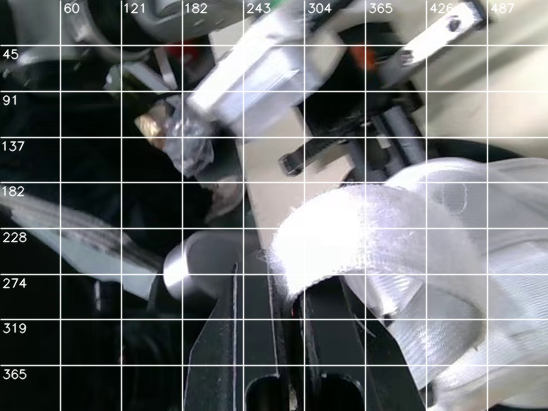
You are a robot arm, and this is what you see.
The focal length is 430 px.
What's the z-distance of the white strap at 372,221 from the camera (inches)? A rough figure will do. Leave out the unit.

3

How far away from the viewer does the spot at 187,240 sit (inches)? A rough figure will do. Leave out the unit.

17

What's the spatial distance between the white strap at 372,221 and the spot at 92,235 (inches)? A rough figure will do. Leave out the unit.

31

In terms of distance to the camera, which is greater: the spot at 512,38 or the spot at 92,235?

spot at 92,235

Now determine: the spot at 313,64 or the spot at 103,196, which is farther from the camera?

spot at 103,196

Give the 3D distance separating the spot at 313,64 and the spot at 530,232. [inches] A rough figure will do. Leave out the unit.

4

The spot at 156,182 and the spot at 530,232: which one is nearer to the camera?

spot at 530,232

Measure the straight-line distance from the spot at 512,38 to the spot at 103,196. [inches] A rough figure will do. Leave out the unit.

27

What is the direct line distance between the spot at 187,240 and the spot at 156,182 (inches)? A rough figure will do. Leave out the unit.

20

